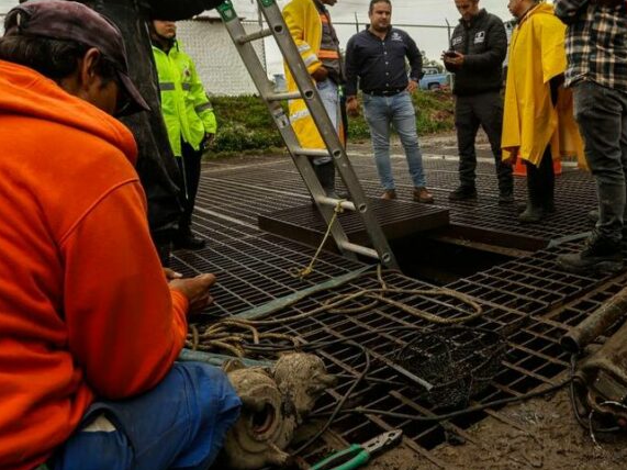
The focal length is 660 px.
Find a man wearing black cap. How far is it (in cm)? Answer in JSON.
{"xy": [602, 101], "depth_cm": 250.1}
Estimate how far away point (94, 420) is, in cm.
113.6
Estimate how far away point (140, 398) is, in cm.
120.7
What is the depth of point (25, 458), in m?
1.04
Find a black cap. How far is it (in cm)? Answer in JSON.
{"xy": [77, 32], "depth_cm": 126.5}
